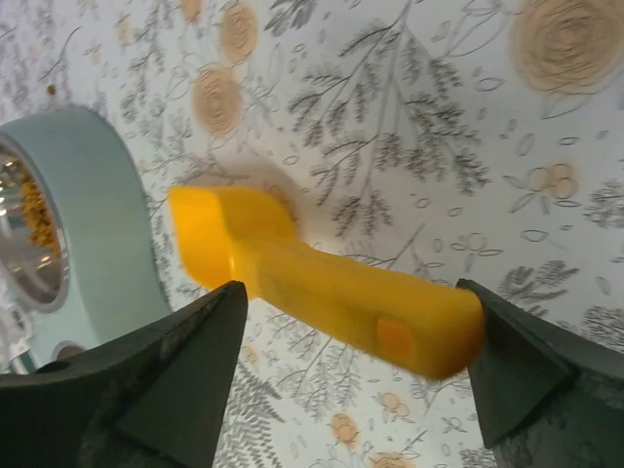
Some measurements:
[request] What's the forward offset of the kibble near (37, 219) from the fingertips along the tool axis (inches)? Write numbers in words.
[reply] six inches
[request] To center the gripper on the kibble near (37, 219), go left or right?
[reply] left
